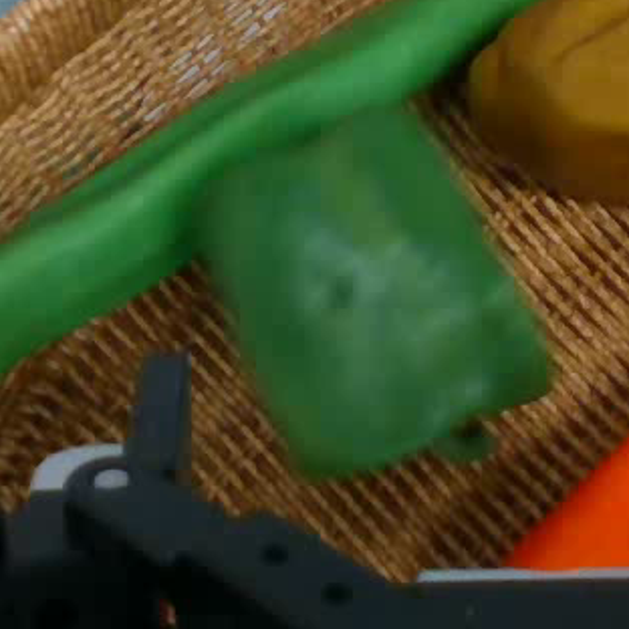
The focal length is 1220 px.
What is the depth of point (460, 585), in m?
0.118
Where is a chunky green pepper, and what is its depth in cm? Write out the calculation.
Location: (388, 333)
Edges: (299, 147), (437, 443)
Apparent span = √((437 - 299)² + (443 - 147)²) = 327 px
Actual span ≈ 7.8 cm
Distance from the camera = focal length × actual span / apparent span = 1220 × 7.8 / 327 = 29.1 cm
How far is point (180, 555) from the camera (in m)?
0.119
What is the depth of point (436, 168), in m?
0.286
